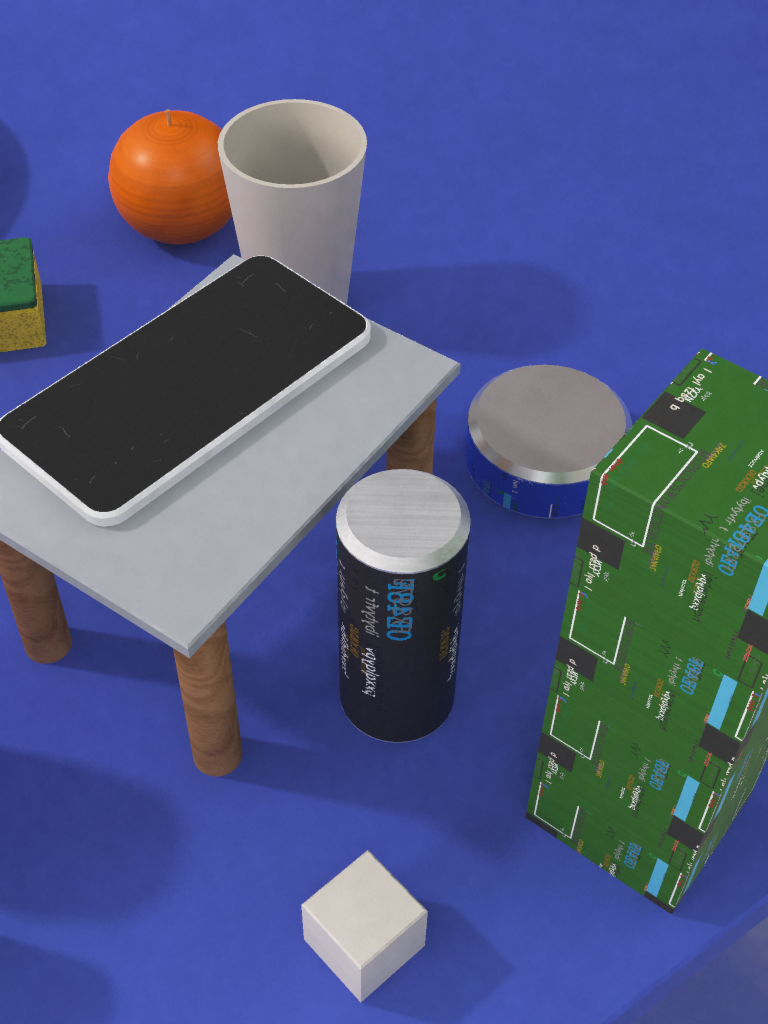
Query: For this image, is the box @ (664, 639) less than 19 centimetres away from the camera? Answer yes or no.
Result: no
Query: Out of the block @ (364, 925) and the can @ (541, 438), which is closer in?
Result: the block
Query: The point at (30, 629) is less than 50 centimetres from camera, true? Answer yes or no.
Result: no
